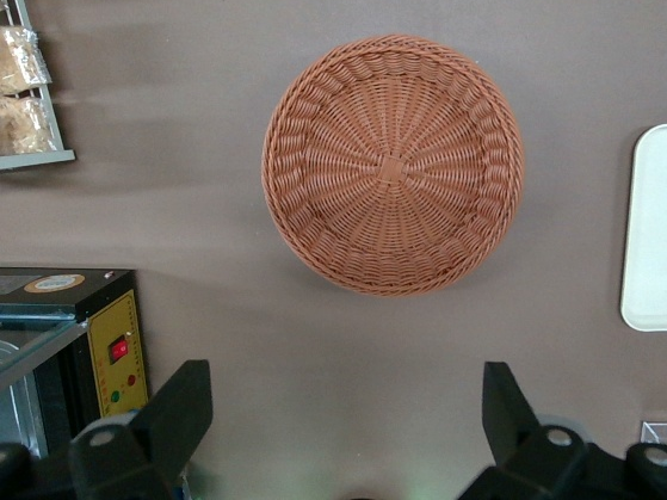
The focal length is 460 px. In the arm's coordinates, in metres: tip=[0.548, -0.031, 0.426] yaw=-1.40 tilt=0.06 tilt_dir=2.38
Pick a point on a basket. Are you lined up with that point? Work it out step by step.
Basket: at (394, 162)
Going straight down, the gripper lands at: (389, 194)
Offset right in the picture ~ 0.007 m
Offset up in the picture ~ 0.039 m
Picture right, in the arm's axes = (cos(yaw), sin(yaw)) = (cos(-1.40), sin(-1.40)) = (0.170, -0.985)
Picture up, in the arm's axes = (-sin(yaw), cos(yaw)) = (0.985, 0.170)
Move = offset right * picture right + offset up * picture up = 0.007 * (0.170, -0.985) + 0.039 * (0.985, 0.170) = (0.040, 0.000) m
Goal = tip + move = (0.548, -0.031) + (0.040, 0.000) = (0.588, -0.031) m
Distance to move = sqrt(0.040**2 + 0.000**2) = 0.040 m
Lined up (within 0.02 m)? 0.040 >= 0.02, so no
